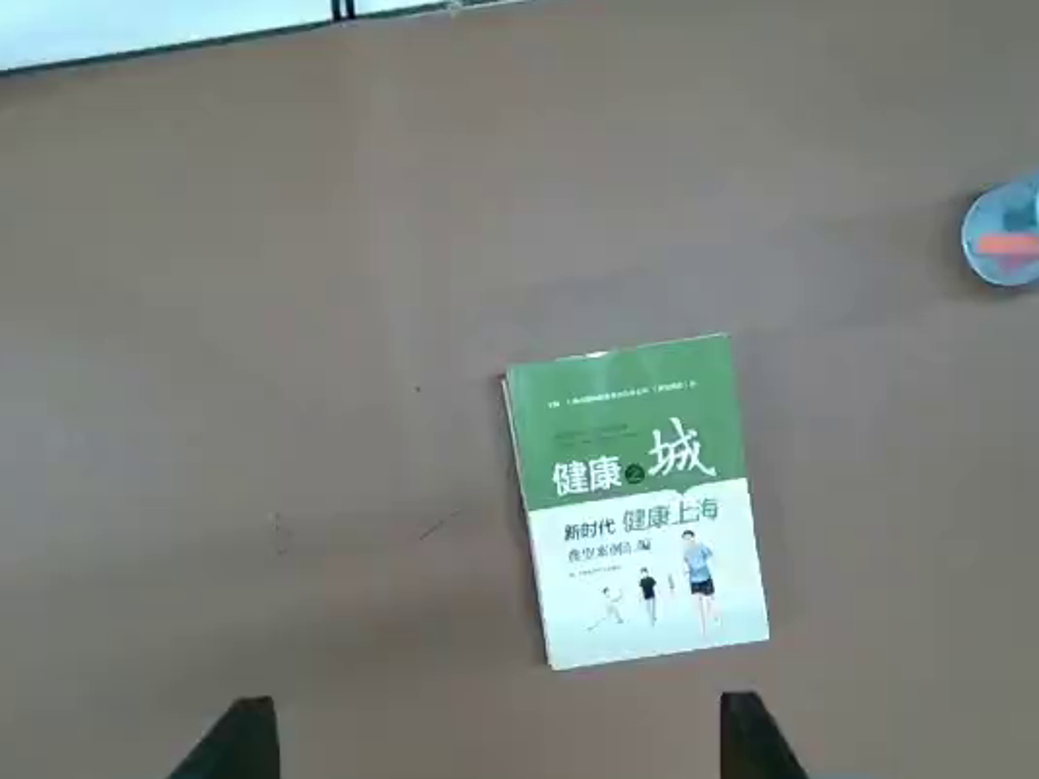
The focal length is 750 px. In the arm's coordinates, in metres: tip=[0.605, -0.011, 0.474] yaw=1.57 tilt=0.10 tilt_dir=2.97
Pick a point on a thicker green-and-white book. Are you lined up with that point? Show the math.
Thicker green-and-white book: at (637, 500)
Where the gripper would land: (528, 497)
Error right in the picture ≈ 0.085 m
Error up in the picture ≈ -0.003 m
Picture right, in the arm's axes = (cos(yaw), sin(yaw)) = (cos(1.57), sin(1.57)) = (0.001, 1.000)
Picture up, in the arm's axes = (-sin(yaw), cos(yaw)) = (-1.000, 0.001)
Move = error right × picture right + error up × picture up = 0.085 × (0.001, 1.000) + (-0.003) × (-1.000, 0.001) = (0.003, 0.085) m
Target = tip + move = (0.605, -0.011) + (0.003, 0.085) = (0.608, 0.074) m
Length of the move = √(0.003² + 0.085²) = 0.085 m
Lined up (within 0.02 m)? 0.085 ≥ 0.02, so no
